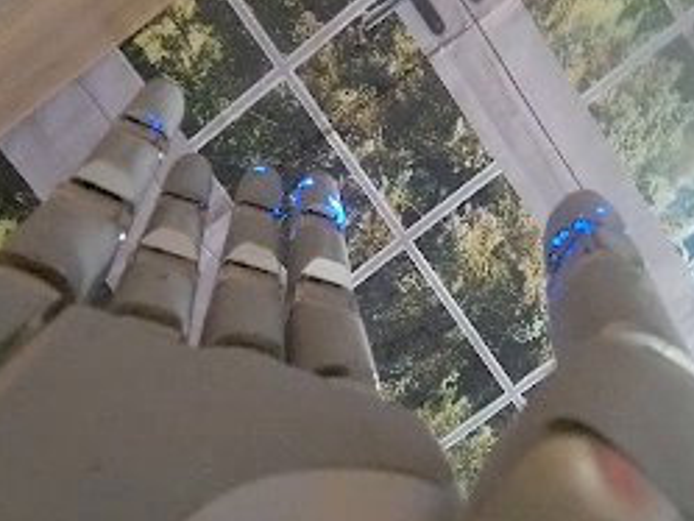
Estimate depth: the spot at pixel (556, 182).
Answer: It's 61.1 cm away.
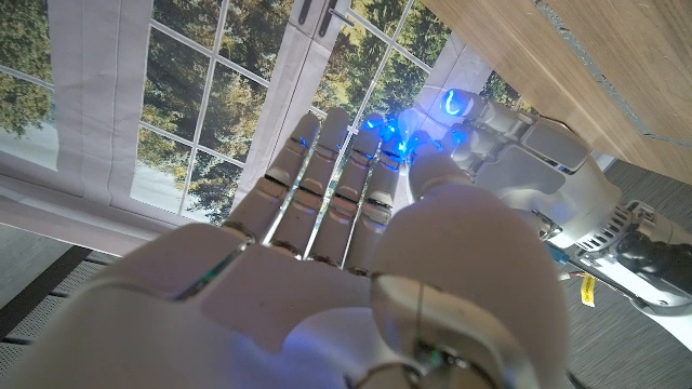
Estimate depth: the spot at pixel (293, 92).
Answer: It's 55.6 cm away.
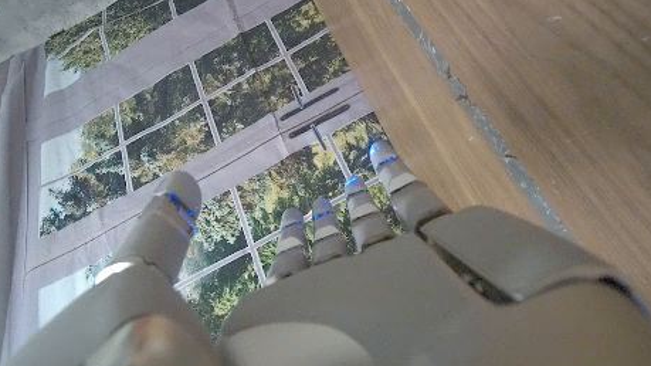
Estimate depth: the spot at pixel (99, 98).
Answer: It's 74.1 cm away.
